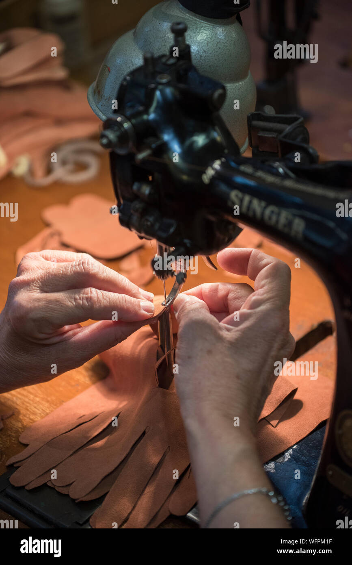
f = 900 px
The sewing machine head at (169, 151) and the silver bracelet at (251, 491) sit about 31 centimetres from each other.
The surface at (188, 361) and the surface at (313, 424) sit about 20 centimetres from each other.
The photo places the sewing machine head at a depth of 80 centimetres.
